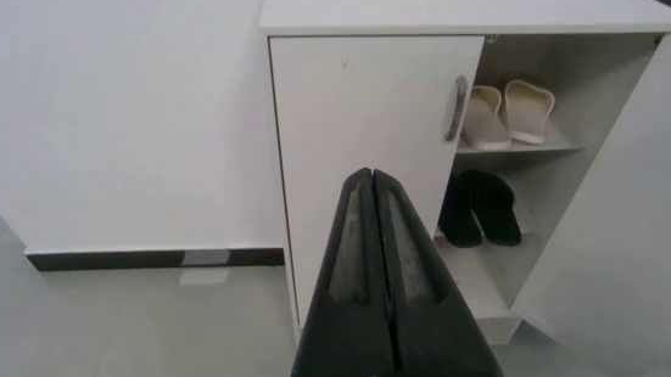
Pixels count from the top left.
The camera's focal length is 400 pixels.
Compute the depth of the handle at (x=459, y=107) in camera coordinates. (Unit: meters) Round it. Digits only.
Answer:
0.54
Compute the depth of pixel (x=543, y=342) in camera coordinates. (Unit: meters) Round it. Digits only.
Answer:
1.01
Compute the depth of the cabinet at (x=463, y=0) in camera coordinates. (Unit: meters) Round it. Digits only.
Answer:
0.55
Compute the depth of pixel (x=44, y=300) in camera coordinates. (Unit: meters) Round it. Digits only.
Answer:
1.01
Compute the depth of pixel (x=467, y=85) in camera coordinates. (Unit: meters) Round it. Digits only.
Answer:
0.52
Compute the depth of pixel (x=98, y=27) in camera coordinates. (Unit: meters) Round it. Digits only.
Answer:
0.69
